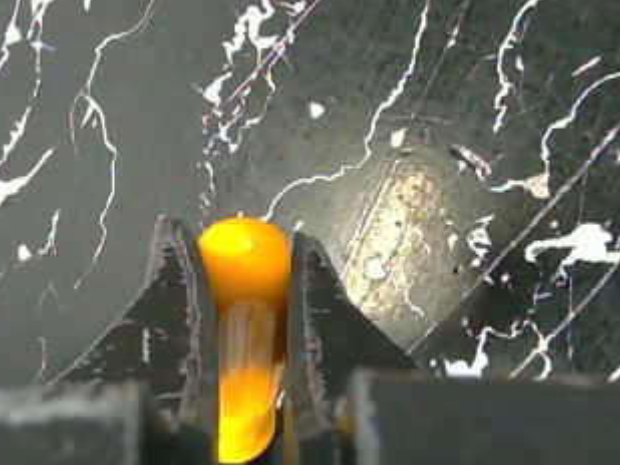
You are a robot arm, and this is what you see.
In this picture, how far from the camera is the spot at (480, 67)?
About 20.5 centimeters.
Let me check the distance from the spot at (382, 9) to the spot at (1, 261).
About 16.8 centimeters.
How far does the spot at (55, 57) lie from the point of view of this shot?
About 27.6 centimeters.
